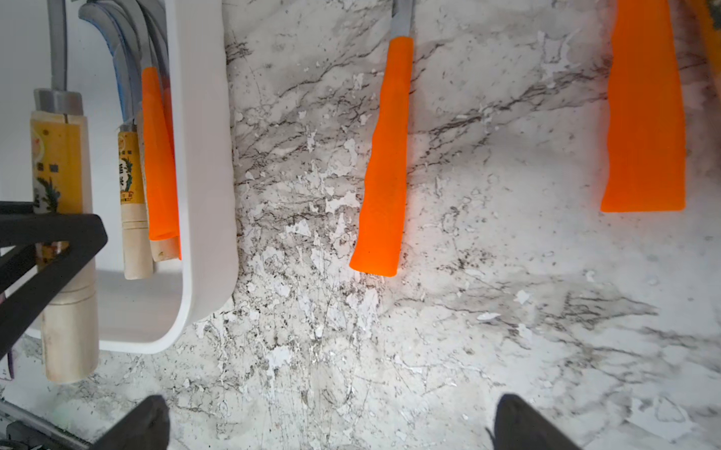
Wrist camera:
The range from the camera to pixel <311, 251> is 0.258 meters.
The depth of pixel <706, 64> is 0.185 meters.
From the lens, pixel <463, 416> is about 0.226 meters away.
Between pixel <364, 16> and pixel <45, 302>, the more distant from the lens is pixel <364, 16>.
